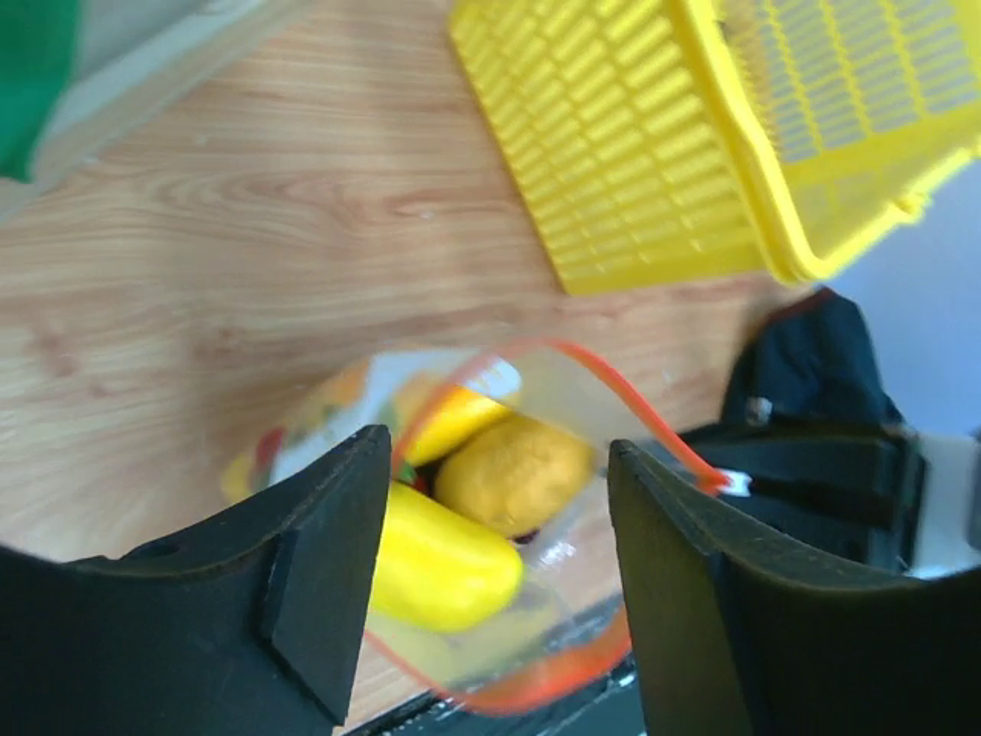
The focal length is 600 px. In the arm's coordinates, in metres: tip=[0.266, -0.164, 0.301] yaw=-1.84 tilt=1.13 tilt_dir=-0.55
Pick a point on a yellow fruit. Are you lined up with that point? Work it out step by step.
Yellow fruit: pixel (448, 574)
Going straight down, the gripper lands at: (277, 465)
Gap right in the picture ≈ 0.049 m
Gap up in the picture ≈ -0.050 m
Picture right, in the arm's axes = (cos(yaw), sin(yaw)) = (cos(-1.84), sin(-1.84)) = (-0.266, -0.964)
Picture up, in the arm's axes = (-sin(yaw), cos(yaw)) = (0.964, -0.266)
Move = gap right * picture right + gap up * picture up = 0.049 * (-0.266, -0.964) + (-0.050) * (0.964, -0.266) = (-0.061, -0.034) m
Goal = tip + move = (0.266, -0.164) + (-0.061, -0.034) = (0.205, -0.198) m
Length of the move = sqrt((-0.061)^2 + (-0.034)^2) = 0.070 m
Lined up (within 0.02 m)? 0.070 >= 0.02, so no
